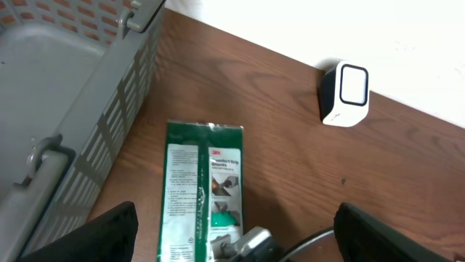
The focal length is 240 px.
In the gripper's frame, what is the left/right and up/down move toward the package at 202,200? Aligning the claw with the package at 202,200 in the gripper's frame takes 0.055 meters left and 0.208 meters down.
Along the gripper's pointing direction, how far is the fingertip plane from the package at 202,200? The remaining forward travel before the fingers are even with the package at 202,200 is 0.236 meters.
